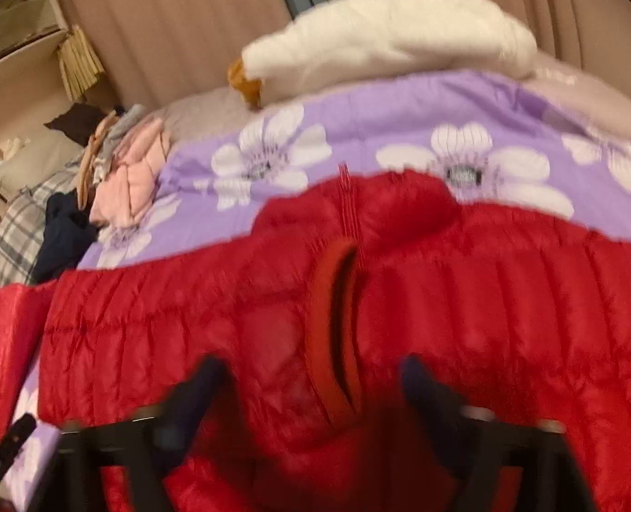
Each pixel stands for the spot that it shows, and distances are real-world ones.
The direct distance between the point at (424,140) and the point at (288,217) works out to 9.4 inches.
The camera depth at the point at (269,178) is 15.3 inches.
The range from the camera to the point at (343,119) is 14.6 inches.
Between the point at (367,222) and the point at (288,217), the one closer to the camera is the point at (367,222).
